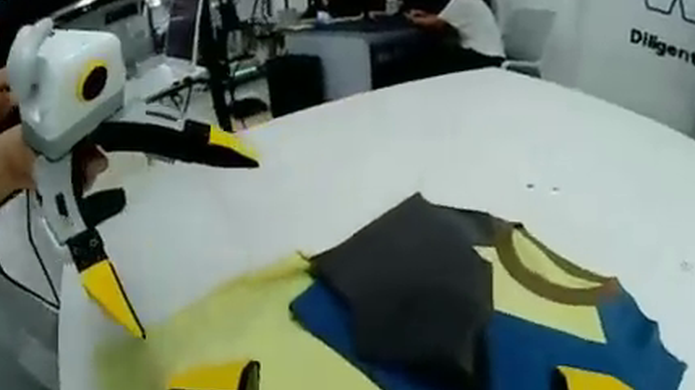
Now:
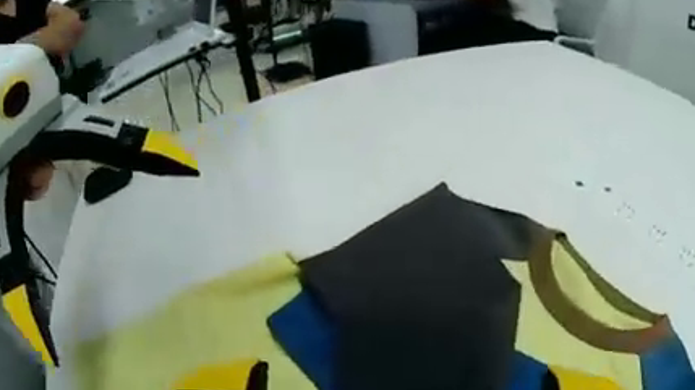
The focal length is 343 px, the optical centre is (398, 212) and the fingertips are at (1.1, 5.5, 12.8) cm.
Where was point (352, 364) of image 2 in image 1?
[366, 333]
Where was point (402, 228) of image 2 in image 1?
[389, 229]
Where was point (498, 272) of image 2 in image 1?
[471, 256]
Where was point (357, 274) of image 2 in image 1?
[359, 265]
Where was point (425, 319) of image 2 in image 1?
[419, 293]
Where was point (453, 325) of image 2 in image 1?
[442, 295]
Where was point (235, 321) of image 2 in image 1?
[260, 308]
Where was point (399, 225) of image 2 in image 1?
[386, 226]
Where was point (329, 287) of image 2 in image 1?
[338, 276]
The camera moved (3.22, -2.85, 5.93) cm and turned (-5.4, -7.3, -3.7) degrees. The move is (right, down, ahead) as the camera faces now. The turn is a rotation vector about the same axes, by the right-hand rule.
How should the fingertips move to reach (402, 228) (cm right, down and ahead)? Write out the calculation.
Match in image 1: (389, 229)
Lens distortion: small
Corrected for the turn = (389, 229) rotated by (5.4, 7.3, 3.7) degrees = (433, 197)
Disparity in x = 433 − 402 = 31 px
Pixels from centre = 433 − 398 = 35 px
Depth = (focal length × move right − pixels from centre × move ahead) ÷ disparity = (343 × 3.22 − 35 × 5.93) ÷ 31 = (1104.46 − 207.55) ÷ 31 = 896.91 ÷ 31 = 28.9 cm
Right of the camera = (x − centre x) × depth ÷ focal length = (402 − 398) × 28.9 ÷ 343 = 0.3 cm
Down from the camera = (y − centre y) × depth ÷ focal length = (228 − 212) × 28.9 ÷ 343 = 1.3 cm
Offset = (right, down, depth) − fingertips = (0.3, 1.3, 28.9) − (1.1, 5.5, 12.8) = (-0.8, -4.2, 16.1) cm
Between the fingers? no
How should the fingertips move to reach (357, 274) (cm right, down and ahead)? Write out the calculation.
Match in image 1: (359, 265)
Lens distortion: small
Corrected for the turn = (359, 265) rotated by (5.4, 7.3, 3.7) degrees = (401, 231)
Disparity in x = 401 − 357 = 44 px
Pixels from centre = 401 − 398 = 3 px
Depth = (focal length × move right − pixels from centre × move ahead) ÷ disparity = (343 × 3.22 − 3 × 5.93) ÷ 44 = (1104.46 − 17.79) ÷ 44 = 1086.67 ÷ 44 = 24.7 cm
Right of the camera = (x − centre x) × depth ÷ focal length = (357 − 398) × 24.7 ÷ 343 = -3.0 cm
Down from the camera = (y − centre y) × depth ÷ focal length = (274 − 212) × 24.7 ÷ 343 = 4.5 cm
Offset = (right, down, depth) − fingertips = (-3.0, 4.5, 24.7) − (1.1, 5.5, 12.8) = (-4.1, -1.0, 11.9) cm
Between the fingers? no
